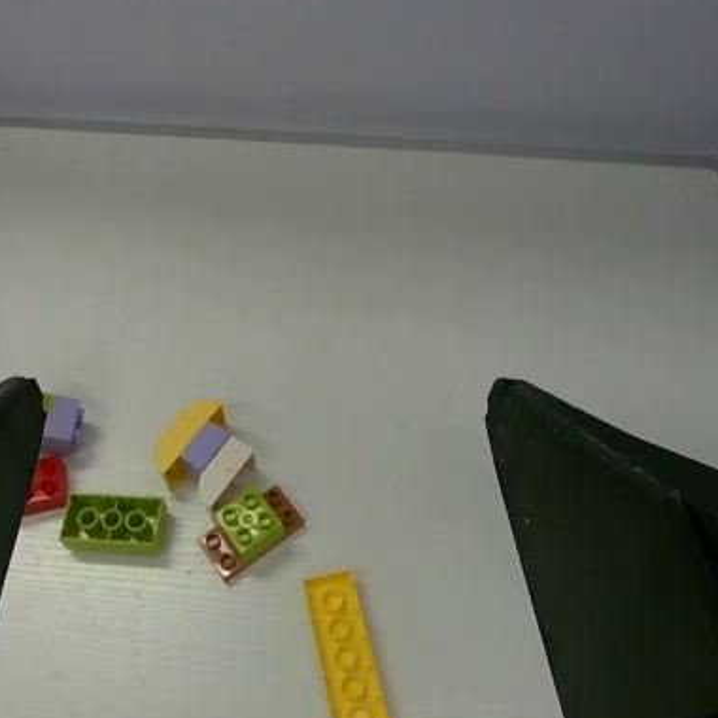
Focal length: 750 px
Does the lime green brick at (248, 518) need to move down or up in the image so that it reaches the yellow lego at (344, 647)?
down
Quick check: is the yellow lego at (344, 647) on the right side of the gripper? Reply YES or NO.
YES.
